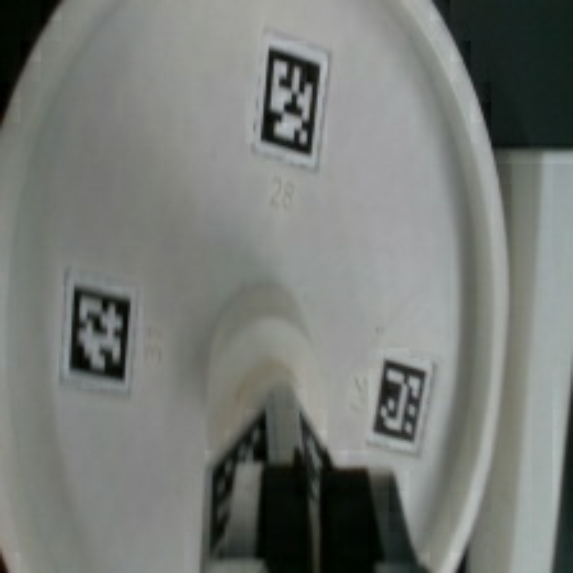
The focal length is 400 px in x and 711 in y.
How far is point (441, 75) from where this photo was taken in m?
0.146

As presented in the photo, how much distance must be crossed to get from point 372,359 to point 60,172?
12.5cm

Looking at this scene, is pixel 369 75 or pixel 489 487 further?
pixel 489 487

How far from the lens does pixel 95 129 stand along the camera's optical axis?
5.62 inches

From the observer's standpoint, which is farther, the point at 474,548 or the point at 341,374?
the point at 474,548

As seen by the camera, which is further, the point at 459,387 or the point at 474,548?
the point at 474,548

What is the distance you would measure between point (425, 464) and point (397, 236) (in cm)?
6.0

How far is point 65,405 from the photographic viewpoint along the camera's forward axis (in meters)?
0.152

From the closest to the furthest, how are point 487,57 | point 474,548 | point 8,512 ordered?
1. point 8,512
2. point 487,57
3. point 474,548

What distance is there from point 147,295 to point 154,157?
29 mm

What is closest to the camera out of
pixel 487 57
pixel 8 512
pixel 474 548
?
pixel 8 512

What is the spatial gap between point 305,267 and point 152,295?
2.34 inches

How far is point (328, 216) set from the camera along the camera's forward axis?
6.29 inches

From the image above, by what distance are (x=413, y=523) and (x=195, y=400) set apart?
10.1 centimetres

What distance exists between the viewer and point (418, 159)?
0.159 m

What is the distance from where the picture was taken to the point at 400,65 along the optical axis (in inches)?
5.90

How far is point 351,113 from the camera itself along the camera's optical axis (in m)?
0.153

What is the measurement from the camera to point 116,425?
15.7cm

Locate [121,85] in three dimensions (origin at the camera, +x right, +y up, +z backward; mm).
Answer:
(-59, 39, -142)

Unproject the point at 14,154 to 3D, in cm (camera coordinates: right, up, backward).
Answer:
(-9.0, 2.3, -13.1)

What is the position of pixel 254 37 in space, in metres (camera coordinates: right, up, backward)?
(-0.013, 0.049, -0.144)

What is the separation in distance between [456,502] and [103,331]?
149 mm

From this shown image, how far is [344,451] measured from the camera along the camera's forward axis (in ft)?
0.566
